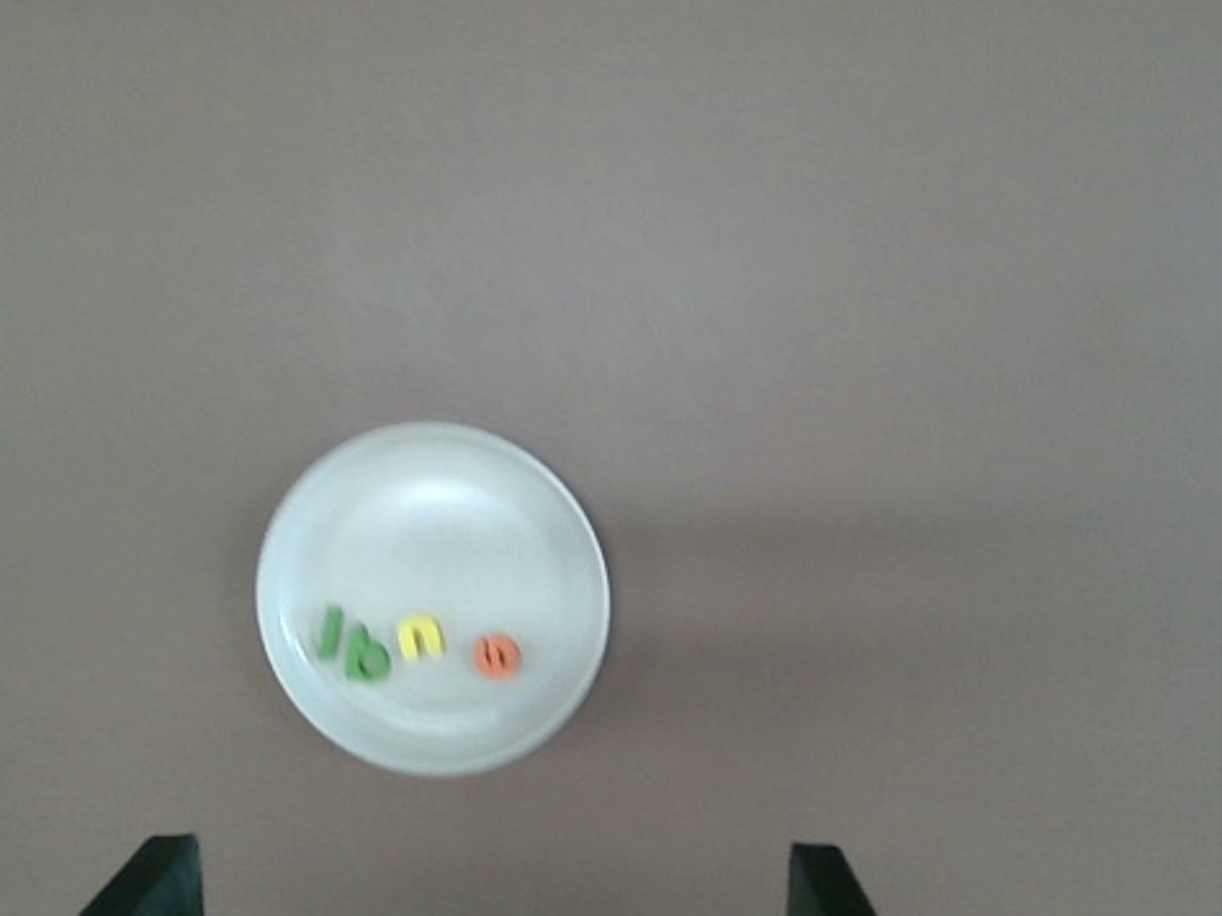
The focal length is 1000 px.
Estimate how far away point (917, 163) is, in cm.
55.0
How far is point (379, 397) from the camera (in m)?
0.573
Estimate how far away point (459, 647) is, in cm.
58.2
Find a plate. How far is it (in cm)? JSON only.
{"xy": [436, 575], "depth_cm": 57.9}
